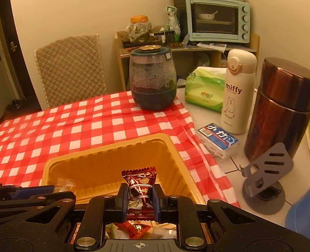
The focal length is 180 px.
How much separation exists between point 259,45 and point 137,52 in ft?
3.214

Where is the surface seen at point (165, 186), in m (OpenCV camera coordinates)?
(0.018, 0.097, 0.287)

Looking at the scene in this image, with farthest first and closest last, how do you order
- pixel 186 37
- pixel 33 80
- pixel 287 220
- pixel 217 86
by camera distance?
1. pixel 33 80
2. pixel 186 37
3. pixel 217 86
4. pixel 287 220

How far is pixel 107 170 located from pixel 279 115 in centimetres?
30.0

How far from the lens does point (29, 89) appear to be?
8.726 feet

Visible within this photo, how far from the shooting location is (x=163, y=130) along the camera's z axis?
423 mm

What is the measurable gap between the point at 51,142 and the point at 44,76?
2.654ft

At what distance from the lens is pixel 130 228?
0.217 metres

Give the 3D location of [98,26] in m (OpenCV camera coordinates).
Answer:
(-0.375, -0.702, 1.115)

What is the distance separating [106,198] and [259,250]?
3.12 inches

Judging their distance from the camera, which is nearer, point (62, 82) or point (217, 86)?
point (217, 86)

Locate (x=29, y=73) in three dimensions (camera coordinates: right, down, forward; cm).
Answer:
(-98.0, -44.4, 118.0)

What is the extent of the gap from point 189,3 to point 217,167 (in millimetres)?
967

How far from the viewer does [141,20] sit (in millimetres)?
1028

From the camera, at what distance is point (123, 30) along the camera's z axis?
1162mm

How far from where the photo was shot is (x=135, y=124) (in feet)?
1.485

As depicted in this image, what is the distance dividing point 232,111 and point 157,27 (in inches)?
40.72

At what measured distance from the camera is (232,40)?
3.390 ft

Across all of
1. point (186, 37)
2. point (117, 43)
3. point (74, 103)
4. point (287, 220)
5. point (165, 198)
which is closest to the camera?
point (165, 198)

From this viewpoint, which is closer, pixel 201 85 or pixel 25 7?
pixel 201 85

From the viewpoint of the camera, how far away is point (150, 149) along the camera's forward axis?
0.305 m

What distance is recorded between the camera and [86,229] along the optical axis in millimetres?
60

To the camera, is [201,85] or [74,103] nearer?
[201,85]
